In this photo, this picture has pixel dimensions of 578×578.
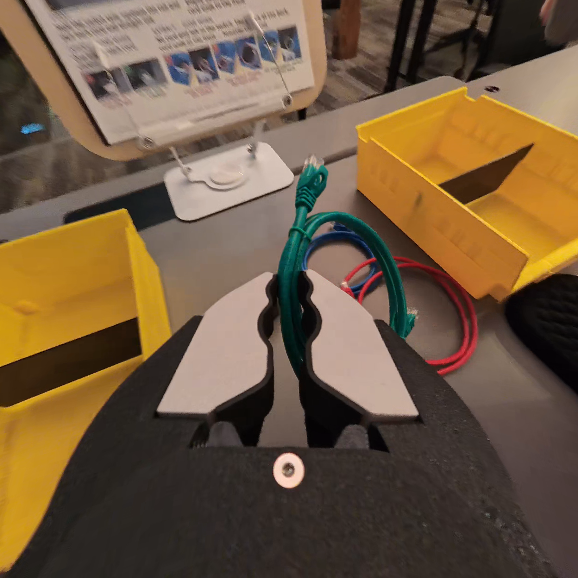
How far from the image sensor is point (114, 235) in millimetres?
331

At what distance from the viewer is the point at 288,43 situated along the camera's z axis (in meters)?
0.330

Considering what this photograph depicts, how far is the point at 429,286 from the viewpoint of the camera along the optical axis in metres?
0.343

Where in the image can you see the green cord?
(292,303)

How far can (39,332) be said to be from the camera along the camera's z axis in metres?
0.345

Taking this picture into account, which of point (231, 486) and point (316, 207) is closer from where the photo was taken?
point (231, 486)

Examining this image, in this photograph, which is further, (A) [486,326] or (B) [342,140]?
(B) [342,140]

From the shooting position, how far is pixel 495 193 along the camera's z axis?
0.417 meters

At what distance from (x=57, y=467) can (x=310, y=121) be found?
2.359 feet

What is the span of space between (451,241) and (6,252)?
1.721 ft

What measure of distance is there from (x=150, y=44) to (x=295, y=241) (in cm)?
32.9

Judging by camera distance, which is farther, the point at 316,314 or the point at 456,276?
the point at 456,276

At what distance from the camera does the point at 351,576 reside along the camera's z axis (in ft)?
0.122

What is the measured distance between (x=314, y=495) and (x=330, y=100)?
8.693ft

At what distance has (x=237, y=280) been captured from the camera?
14.65 inches

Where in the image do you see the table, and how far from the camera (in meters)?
(218,250), 0.406 meters

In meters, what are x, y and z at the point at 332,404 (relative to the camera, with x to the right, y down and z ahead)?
(0.012, 0.031, 0.067)

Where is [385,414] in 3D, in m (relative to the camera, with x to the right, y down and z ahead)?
(0.024, 0.031, 0.063)

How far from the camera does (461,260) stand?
0.314 meters
